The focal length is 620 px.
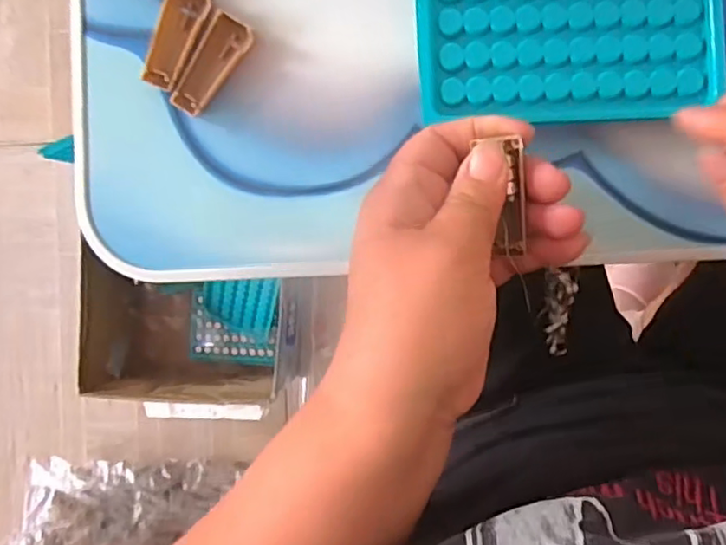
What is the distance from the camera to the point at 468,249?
21.0cm

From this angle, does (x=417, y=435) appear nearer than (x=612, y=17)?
Yes

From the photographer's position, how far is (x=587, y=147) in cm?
27.8

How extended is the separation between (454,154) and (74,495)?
682 mm

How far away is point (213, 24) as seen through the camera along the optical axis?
28.9 cm

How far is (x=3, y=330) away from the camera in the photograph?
0.896 m

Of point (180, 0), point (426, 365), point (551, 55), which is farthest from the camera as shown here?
point (180, 0)

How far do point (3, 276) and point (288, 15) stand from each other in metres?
0.761

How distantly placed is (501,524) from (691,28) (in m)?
0.221

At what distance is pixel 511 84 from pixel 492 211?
0.074 m

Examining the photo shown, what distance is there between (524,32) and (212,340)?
653 millimetres

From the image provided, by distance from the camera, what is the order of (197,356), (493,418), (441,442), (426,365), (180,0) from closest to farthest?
(426,365), (441,442), (180,0), (493,418), (197,356)

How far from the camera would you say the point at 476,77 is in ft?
0.879

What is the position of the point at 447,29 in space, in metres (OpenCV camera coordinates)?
(0.038, -0.109, 0.268)

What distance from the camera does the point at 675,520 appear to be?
240 millimetres

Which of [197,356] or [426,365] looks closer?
[426,365]

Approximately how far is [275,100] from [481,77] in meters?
0.098

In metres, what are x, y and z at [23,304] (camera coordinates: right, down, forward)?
(-0.456, 0.040, 0.899)

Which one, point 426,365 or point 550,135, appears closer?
point 426,365

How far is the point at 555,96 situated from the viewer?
0.264m

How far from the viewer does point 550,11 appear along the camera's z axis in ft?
0.860

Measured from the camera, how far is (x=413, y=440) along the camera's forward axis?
0.224 metres

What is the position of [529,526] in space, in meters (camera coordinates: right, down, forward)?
(0.060, 0.090, 0.224)
